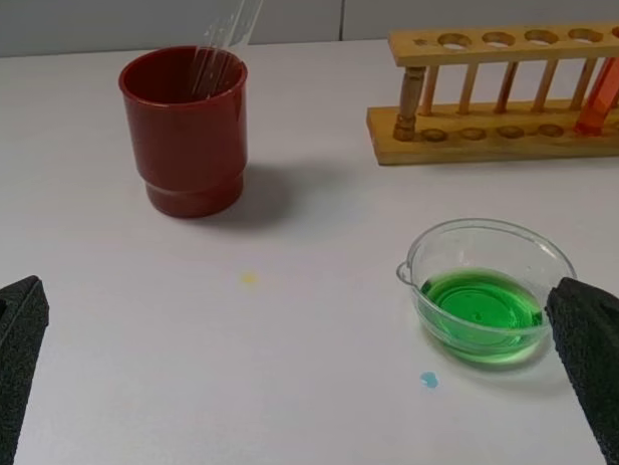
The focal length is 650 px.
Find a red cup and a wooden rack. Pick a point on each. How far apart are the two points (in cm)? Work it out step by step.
Red cup: at (186, 133), depth ~ 39.9 cm
Wooden rack: at (426, 133), depth ~ 49.7 cm
Offset across the image ~ 17.8 cm
Depth offset = 49.7 - 39.9 = 9.8 cm
Total distance = sqrt(offset across the image**2 + depth offset**2) = sqrt(17.8**2 + 9.8**2) = 20.3 cm
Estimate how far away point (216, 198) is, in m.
0.45
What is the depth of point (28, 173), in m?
0.49
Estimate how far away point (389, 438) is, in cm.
32.7
